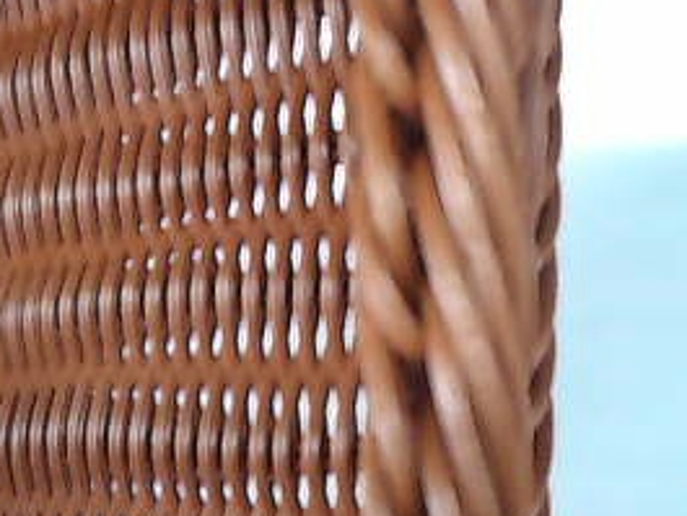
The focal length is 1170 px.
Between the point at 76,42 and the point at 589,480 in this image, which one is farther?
the point at 589,480

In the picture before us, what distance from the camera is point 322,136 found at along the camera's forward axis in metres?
0.202

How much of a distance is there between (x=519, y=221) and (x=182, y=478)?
0.130 m

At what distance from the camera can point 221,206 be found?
215 millimetres

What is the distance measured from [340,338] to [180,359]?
3.7 cm

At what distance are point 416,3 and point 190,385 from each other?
0.129 meters

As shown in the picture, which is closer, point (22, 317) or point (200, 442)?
point (200, 442)

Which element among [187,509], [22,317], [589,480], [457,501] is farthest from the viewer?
[589,480]

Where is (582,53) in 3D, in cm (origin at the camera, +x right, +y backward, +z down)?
(9.5, -46.5, -8.2)

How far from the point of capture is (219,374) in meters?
0.209

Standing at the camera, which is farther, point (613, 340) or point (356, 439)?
point (613, 340)

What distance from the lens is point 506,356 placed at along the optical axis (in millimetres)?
92

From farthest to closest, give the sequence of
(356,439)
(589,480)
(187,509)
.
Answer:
(589,480)
(187,509)
(356,439)

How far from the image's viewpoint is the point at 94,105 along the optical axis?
240mm

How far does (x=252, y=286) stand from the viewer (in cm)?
20.7

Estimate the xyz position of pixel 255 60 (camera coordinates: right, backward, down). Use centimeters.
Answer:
(-1.6, -21.7, -3.5)

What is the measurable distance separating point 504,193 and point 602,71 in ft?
1.246

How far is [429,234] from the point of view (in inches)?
3.68

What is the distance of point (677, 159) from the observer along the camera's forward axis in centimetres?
41.9

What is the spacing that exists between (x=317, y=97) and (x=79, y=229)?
0.203 feet

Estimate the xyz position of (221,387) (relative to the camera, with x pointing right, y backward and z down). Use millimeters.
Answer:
(-21, -208, 23)

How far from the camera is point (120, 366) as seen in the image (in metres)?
0.224

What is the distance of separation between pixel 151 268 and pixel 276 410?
42mm
